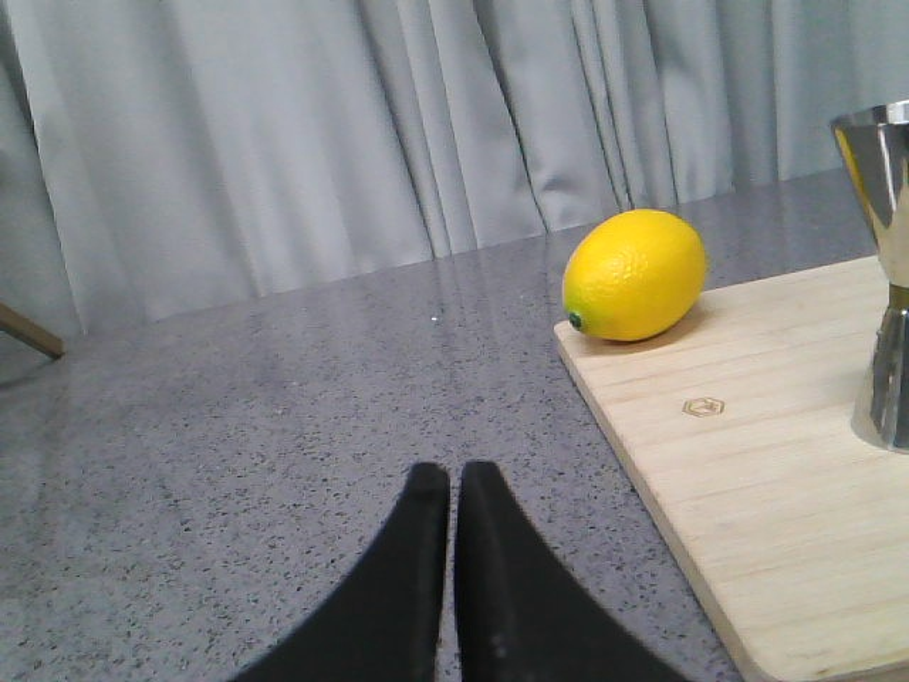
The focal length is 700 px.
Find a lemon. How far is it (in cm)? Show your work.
Pixel: (635, 273)
Opposite edges: (564, 274), (705, 274)
Apparent size = 705 - 564 = 141 px
Actual size ≈ 7.4 cm
Depth = focal length · actual size / apparent size = 700 · 7.4 / 141 = 36.7 cm
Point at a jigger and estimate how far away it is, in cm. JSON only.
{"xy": [872, 135], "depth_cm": 21.7}
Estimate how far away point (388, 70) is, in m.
0.699
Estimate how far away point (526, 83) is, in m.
0.708
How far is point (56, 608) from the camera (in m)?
0.289
